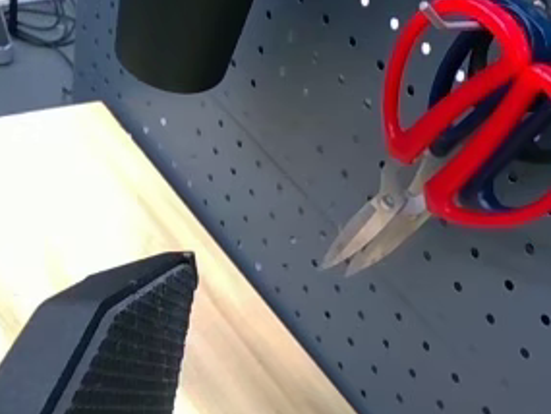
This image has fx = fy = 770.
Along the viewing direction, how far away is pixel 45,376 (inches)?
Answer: Close to 2.8 in.
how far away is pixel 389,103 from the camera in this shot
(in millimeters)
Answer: About 295 mm.
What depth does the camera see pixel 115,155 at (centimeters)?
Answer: Looks like 61.0 cm.
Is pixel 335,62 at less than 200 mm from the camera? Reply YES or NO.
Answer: NO
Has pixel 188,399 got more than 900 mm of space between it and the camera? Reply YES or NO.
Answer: NO
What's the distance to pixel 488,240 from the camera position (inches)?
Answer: The depth is 13.4 in.
